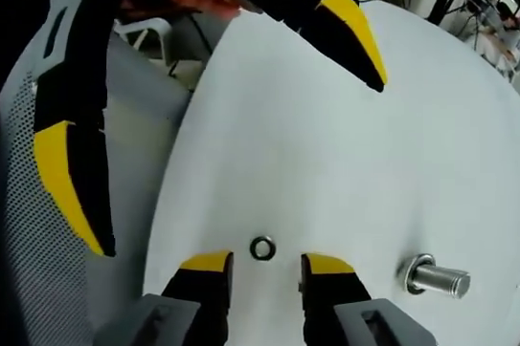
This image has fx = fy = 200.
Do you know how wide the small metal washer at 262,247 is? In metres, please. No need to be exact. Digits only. 0.02
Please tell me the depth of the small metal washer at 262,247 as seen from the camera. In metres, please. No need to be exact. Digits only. 0.14
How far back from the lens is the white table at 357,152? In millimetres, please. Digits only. 154
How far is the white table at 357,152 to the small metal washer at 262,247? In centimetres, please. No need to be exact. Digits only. 11
